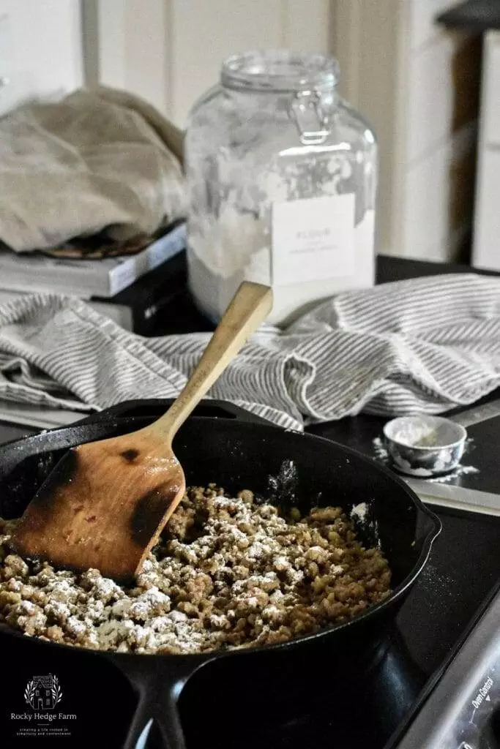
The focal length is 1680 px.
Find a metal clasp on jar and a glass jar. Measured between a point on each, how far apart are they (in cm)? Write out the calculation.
Metal clasp on jar: pixel (309, 118), depth ≈ 149.5 cm
Glass jar: pixel (279, 186), depth ≈ 148.2 cm
Offset across the image ≈ 6.8 cm
Depth offset = 149.5 - 148.2 = 1.3 cm
Distance = √(offset across the image² + depth offset²) = √(6.8² + 1.3²) = 6.9 cm
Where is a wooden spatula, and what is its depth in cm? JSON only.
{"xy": [129, 471], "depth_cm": 118.2}
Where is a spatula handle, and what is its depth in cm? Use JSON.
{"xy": [219, 352], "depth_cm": 125.9}
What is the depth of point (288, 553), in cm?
114.7
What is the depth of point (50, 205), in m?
1.590
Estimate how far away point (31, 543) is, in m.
1.147
